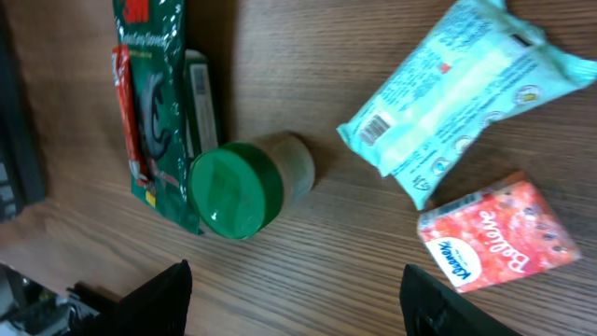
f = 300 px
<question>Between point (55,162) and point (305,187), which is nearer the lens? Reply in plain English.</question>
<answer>Between point (55,162) and point (305,187), the nearer to the camera turns out to be point (305,187).</answer>
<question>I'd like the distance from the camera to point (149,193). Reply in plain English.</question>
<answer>Point (149,193) is at a depth of 35.3 centimetres.</answer>
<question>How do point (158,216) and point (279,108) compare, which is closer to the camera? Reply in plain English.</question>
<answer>In the depth comparison of point (158,216) and point (279,108), the closer one is point (279,108).</answer>
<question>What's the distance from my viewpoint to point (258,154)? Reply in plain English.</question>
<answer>Point (258,154) appears at a camera distance of 20.3 centimetres.</answer>
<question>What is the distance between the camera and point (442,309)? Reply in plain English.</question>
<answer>The z-distance from the camera to point (442,309) is 6.9 centimetres.</answer>
